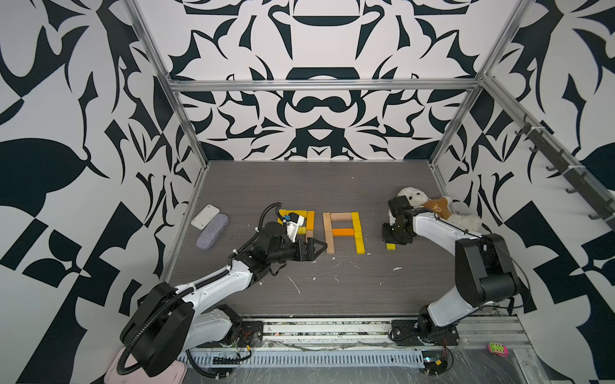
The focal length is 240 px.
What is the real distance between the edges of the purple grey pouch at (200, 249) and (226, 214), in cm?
16.3
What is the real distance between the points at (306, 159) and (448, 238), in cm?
83.3
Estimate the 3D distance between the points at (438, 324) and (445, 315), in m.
0.05
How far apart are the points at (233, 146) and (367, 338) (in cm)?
97.5
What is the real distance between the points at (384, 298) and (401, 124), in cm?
75.3
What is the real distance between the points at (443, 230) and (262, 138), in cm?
87.6
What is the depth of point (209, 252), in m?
0.93
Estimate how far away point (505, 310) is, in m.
0.84
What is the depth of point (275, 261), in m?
0.70
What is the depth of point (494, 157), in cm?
88.2
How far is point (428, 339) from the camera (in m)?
0.70
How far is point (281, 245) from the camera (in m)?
0.71
